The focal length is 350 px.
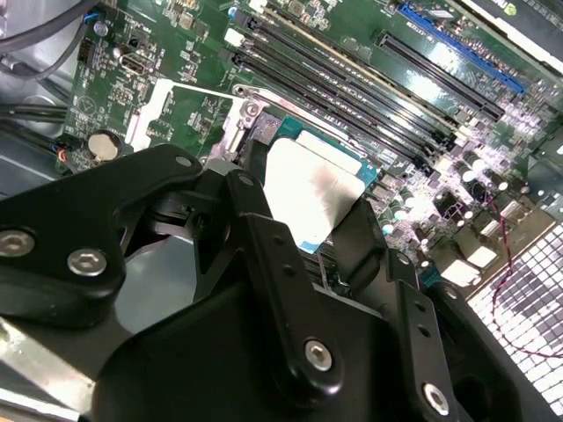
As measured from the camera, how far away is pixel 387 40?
193mm

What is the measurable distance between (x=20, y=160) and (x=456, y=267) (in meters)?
0.321

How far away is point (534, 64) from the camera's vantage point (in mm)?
143

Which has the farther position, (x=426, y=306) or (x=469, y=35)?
(x=469, y=35)

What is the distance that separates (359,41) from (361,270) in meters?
0.142

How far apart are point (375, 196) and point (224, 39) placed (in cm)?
14.3

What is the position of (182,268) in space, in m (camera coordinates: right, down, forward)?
(-0.070, 0.043, 0.250)

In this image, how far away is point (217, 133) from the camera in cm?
23.4

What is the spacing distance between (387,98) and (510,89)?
7.5cm

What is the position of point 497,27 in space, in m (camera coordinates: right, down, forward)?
(0.085, -0.071, 0.135)

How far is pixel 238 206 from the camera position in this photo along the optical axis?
0.094 metres

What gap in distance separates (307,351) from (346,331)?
0.021 m

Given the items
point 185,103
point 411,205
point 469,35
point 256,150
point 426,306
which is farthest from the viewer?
point 411,205

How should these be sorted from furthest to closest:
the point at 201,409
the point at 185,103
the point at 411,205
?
the point at 411,205 > the point at 185,103 > the point at 201,409

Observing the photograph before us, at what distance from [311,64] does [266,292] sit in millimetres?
172

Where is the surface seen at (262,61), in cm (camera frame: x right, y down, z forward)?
(-1.0, -8.8, 20.8)

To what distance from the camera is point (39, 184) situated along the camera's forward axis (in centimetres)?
24.1

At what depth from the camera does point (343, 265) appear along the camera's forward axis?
13.9cm

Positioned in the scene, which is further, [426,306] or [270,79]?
[270,79]

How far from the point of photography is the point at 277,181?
14.5 cm

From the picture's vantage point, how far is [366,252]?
127mm

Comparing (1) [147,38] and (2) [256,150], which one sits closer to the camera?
(2) [256,150]

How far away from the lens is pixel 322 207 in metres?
0.151
